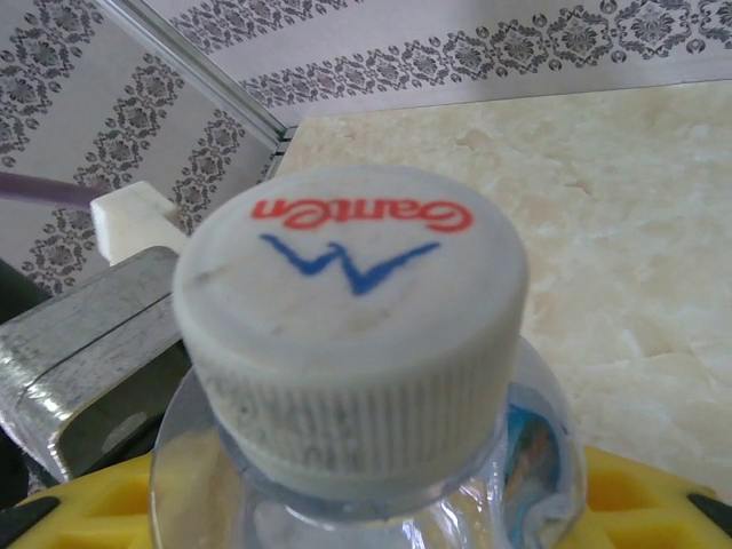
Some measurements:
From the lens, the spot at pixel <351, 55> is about 58.0 cm away.
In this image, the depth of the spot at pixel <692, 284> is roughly 35.1 cm.
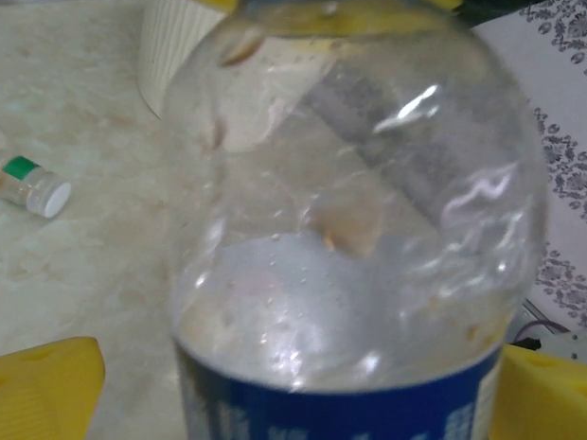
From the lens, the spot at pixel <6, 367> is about 7.2 cm away.
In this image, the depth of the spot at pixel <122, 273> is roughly 36.3 cm.
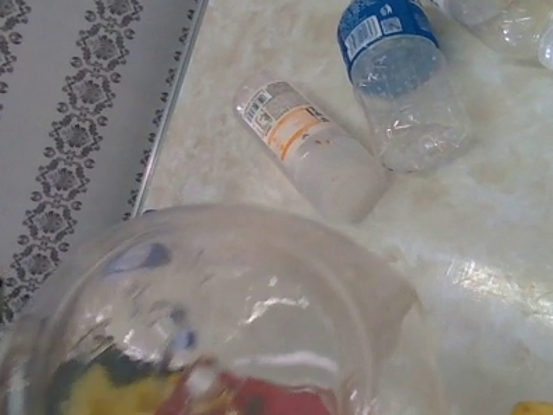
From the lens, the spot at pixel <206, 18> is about 66.0 cm away.
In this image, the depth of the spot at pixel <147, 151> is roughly 76.8 cm.
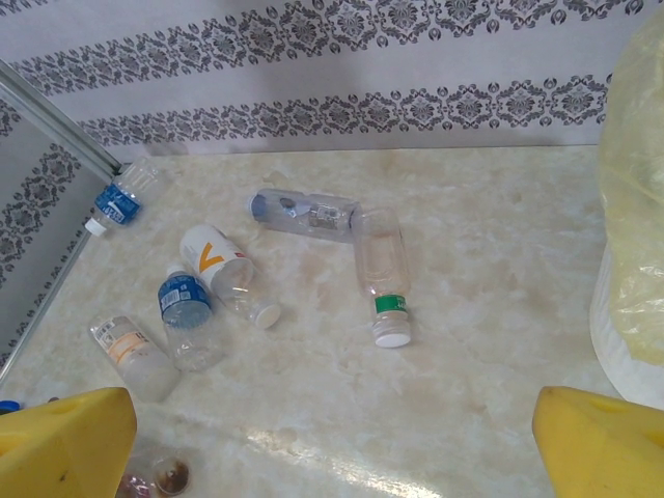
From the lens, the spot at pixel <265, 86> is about 57.8 cm away.
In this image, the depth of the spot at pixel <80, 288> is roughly 70.8 cm.
